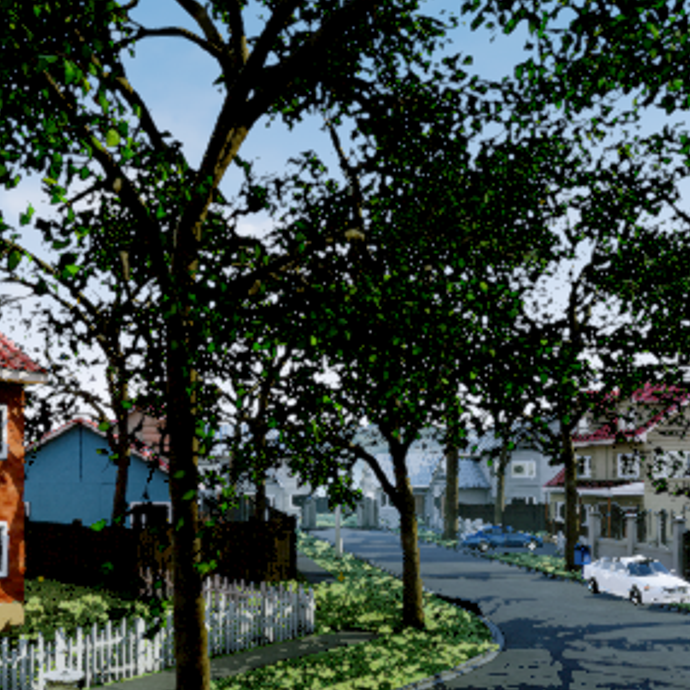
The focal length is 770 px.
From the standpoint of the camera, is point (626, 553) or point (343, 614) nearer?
point (343, 614)

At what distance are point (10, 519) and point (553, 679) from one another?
13304 mm

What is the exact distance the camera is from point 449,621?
22.0 metres

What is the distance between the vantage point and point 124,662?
46.9 ft

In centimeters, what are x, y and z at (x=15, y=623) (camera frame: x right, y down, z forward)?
(-844, 714, 1790)

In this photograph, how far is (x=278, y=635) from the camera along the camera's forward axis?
18.7 metres

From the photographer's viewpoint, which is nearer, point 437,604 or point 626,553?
point 437,604

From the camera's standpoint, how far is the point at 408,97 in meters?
12.3

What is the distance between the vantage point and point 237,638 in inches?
674

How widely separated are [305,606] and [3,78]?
1436 centimetres

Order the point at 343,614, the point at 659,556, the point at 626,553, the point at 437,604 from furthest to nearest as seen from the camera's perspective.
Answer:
1. the point at 626,553
2. the point at 659,556
3. the point at 437,604
4. the point at 343,614

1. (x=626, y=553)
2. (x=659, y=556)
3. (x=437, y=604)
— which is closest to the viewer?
(x=437, y=604)

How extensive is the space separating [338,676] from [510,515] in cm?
4780

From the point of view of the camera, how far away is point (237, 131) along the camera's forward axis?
12.2 metres

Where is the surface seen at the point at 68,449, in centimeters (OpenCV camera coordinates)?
(-1350, 511, 3575)

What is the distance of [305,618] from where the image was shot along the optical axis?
64.7 feet

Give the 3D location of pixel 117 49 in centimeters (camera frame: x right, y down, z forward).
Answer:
(-335, -414, 1154)

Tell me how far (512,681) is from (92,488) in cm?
2522

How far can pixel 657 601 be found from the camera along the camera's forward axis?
2612cm

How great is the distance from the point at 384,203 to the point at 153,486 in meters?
26.5

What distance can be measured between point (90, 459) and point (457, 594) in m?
18.5

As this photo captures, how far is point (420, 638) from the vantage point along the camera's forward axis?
19.6 m
